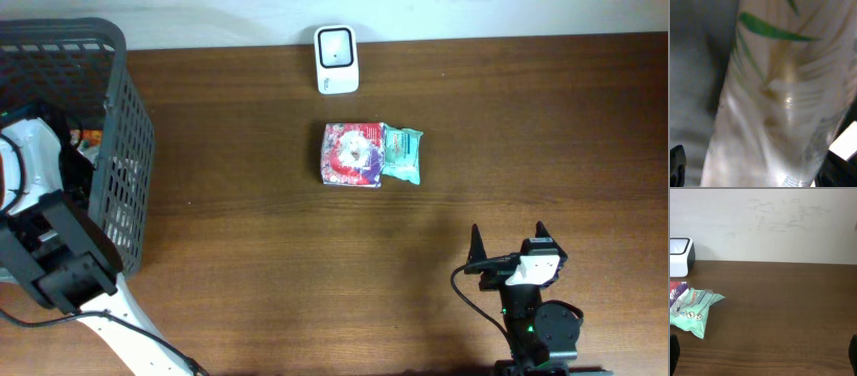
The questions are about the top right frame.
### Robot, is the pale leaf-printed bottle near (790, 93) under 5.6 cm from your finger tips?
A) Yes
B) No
A)

